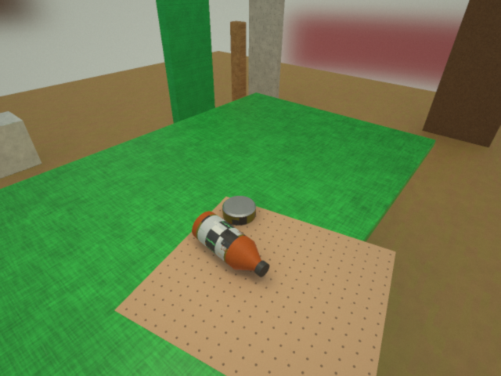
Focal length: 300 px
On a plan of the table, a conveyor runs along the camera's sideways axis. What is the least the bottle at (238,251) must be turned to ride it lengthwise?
44 degrees
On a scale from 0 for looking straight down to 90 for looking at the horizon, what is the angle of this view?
55 degrees
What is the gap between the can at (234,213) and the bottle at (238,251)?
3.1 cm
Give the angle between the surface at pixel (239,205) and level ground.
0 degrees
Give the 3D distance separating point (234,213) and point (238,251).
15.1 cm
